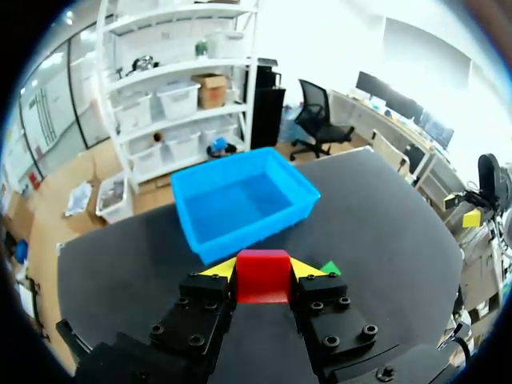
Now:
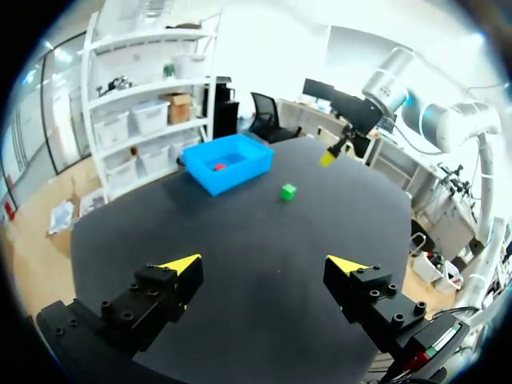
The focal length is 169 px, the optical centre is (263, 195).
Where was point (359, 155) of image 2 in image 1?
[411, 170]
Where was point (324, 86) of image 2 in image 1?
[379, 82]
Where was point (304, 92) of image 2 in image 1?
[357, 86]
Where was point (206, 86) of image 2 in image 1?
[247, 68]
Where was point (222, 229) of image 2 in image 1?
hidden
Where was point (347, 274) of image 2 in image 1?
on the gripper
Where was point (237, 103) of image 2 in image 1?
[283, 90]
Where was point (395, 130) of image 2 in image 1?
[450, 146]
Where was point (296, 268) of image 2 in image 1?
out of view
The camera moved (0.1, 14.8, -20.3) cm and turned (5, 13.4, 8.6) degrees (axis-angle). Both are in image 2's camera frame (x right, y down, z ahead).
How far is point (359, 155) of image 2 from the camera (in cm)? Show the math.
Match in image 1: (411, 170)
Lens distortion: too large to triangulate
Depth: about 209.9 cm
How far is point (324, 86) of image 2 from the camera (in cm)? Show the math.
Match in image 1: (379, 82)
Lens distortion: too large to triangulate
Depth: about 256.2 cm
